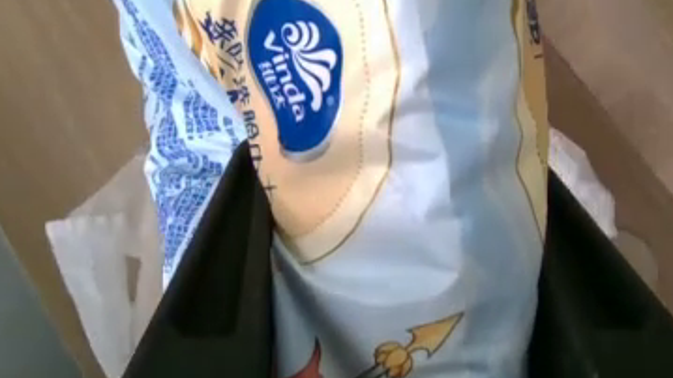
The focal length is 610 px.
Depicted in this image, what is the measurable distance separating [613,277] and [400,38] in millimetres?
45

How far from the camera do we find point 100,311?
36.0 cm

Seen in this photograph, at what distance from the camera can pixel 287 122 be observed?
0.273 ft

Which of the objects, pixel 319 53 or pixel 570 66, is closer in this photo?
pixel 319 53

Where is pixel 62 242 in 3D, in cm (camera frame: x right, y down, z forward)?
(-16.4, 3.2, 36.7)

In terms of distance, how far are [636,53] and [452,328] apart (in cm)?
24.4

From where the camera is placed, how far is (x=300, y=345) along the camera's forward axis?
0.091m

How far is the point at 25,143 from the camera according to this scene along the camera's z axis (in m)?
0.466

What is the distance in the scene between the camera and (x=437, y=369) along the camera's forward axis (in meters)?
0.083

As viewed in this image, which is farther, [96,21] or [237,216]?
[96,21]

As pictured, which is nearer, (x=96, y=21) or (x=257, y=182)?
(x=257, y=182)

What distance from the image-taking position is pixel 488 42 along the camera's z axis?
7.8 centimetres

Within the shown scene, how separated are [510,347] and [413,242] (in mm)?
21

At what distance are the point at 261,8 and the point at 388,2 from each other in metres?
0.017

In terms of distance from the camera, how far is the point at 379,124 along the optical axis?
0.256 feet

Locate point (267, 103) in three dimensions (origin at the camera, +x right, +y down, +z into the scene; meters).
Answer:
(-0.010, -0.012, 0.084)

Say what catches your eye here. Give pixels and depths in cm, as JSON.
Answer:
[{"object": "pack", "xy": [349, 126], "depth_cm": 8.0}]

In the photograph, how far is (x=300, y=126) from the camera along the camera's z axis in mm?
83
